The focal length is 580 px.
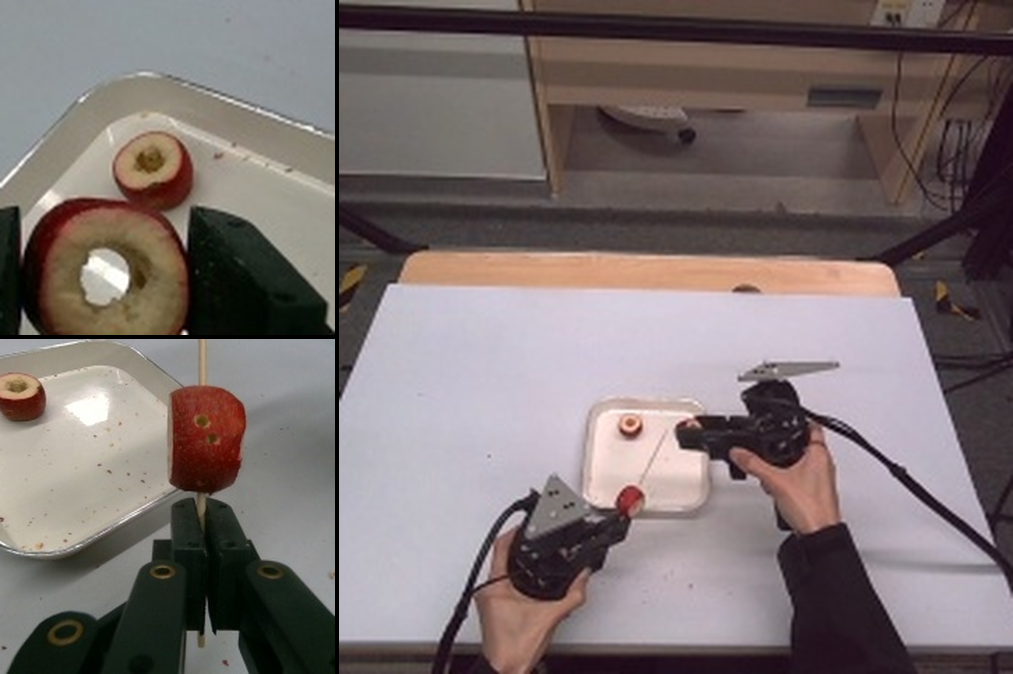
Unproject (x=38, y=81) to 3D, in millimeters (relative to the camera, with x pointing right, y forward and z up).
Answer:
(-68, 303, 45)

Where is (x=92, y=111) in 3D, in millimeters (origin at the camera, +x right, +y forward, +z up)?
(-34, 259, 25)

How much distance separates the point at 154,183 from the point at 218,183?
0.029 metres

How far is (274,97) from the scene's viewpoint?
0.252m

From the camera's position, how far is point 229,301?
81 millimetres

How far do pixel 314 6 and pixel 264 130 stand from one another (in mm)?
81

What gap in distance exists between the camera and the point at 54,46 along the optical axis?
12.48 inches

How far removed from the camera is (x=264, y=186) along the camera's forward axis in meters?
0.224

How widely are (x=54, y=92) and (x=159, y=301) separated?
227mm

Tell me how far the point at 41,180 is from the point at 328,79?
12.3 cm

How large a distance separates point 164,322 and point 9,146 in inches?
8.49

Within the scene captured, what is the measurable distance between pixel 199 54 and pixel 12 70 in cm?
10.5

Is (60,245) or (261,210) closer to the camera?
(60,245)

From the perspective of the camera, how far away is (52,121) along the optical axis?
0.924 feet

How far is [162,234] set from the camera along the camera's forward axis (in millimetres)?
83

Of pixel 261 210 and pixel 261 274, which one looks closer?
pixel 261 274

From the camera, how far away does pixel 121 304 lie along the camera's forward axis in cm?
8.2

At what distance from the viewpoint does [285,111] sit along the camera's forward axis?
24.6cm

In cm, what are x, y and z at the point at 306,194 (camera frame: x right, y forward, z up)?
(4.8, 21.7, -1.0)

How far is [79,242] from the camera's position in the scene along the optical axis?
8.0 cm
